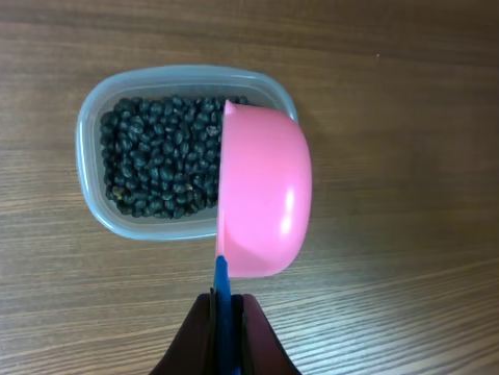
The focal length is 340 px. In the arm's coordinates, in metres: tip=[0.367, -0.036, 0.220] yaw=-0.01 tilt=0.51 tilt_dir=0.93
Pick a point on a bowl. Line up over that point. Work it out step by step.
Bowl: pixel (183, 79)
Where the gripper would land: (160, 231)
Offset right in the picture ≈ 0.015 m
Offset up in the picture ≈ 0.108 m
Picture right, in the arm's axes = (cos(yaw), sin(yaw)) = (cos(-0.01), sin(-0.01)) = (1.000, -0.010)
Picture up, in the arm's axes = (-sin(yaw), cos(yaw)) = (0.010, 1.000)
Move = offset right * picture right + offset up * picture up = 0.015 * (1.000, -0.010) + 0.108 * (0.010, 1.000) = (0.016, 0.108) m
New position = tip + move = (0.367, -0.036) + (0.016, 0.108) = (0.383, 0.072) m
Length of the move = sqrt(0.016^2 + 0.108^2) = 0.109 m
Lined up before moving (within 0.02 m)? 0.109 >= 0.02, so no
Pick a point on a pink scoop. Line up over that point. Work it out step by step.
Pink scoop: pixel (250, 209)
Where the gripper would land: (160, 231)
Offset right in the picture ≈ 0.012 m
Offset up in the picture ≈ 0.027 m
Picture right, in the arm's axes = (cos(yaw), sin(yaw)) = (cos(-0.01), sin(-0.01)) = (1.000, -0.010)
Picture up, in the arm's axes = (-sin(yaw), cos(yaw)) = (0.010, 1.000)
Move = offset right * picture right + offset up * picture up = 0.012 * (1.000, -0.010) + 0.027 * (0.010, 1.000) = (0.012, 0.027) m
New position = tip + move = (0.367, -0.036) + (0.012, 0.027) = (0.379, -0.009) m
Length of the move = sqrt(0.012^2 + 0.027^2) = 0.030 m
Lined up before moving (within 0.02 m)? 0.030 >= 0.02, so no
